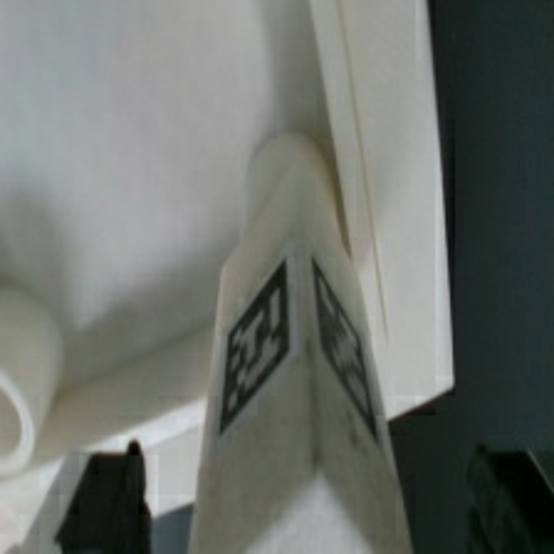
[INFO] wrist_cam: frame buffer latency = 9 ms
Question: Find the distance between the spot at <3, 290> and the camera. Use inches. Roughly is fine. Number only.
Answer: 6

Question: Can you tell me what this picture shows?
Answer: A close-up view of a long white piece with black-and-white square markers, beside other white parts including a hollow round one, with dark gripper fingers at the bottom edge.

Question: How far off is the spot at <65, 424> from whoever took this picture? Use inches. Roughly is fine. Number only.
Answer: 6

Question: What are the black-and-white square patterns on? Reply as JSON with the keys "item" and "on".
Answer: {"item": "black-and-white square patterns", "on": "long white piece"}

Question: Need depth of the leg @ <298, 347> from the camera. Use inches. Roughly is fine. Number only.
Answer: 3

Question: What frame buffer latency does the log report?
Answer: 9 ms

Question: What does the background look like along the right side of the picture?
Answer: A plain, dark grey surface

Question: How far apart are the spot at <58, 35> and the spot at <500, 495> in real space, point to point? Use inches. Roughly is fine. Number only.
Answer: 5

